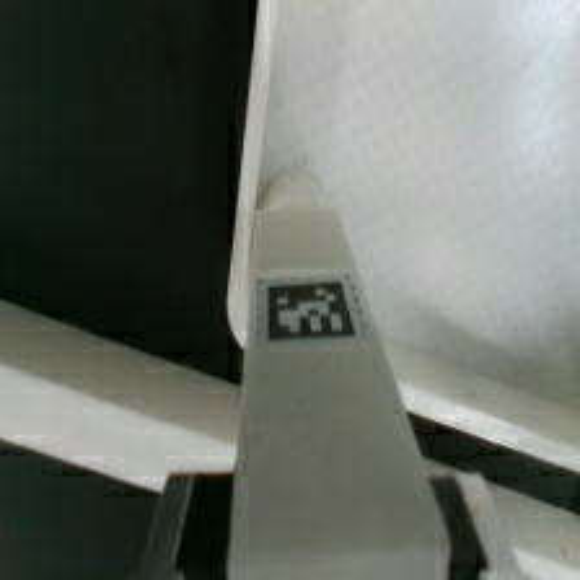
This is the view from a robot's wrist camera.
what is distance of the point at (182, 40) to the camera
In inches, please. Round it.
7 in
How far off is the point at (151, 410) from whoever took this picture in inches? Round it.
7 in
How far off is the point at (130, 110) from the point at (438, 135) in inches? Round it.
5 in
